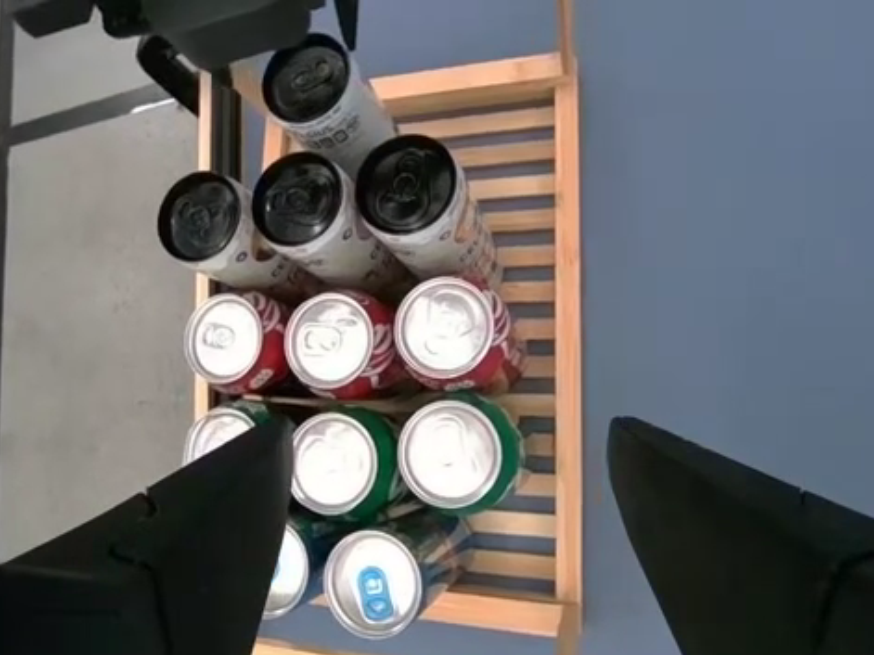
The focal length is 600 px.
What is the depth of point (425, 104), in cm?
45.1
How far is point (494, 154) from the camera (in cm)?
44.8
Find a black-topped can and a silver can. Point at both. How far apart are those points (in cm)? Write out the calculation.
Black-topped can: pixel (321, 101), depth ≈ 31.8 cm
Silver can: pixel (308, 221), depth ≈ 32.0 cm
Difference in the image plane ≈ 6.4 cm
Depth difference = 32.0 − 31.8 = 0.2 cm
Distance = √(difference in the image plane² + depth difference²) = √(6.4² + 0.2²) = 6.4 cm
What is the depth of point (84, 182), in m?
1.528
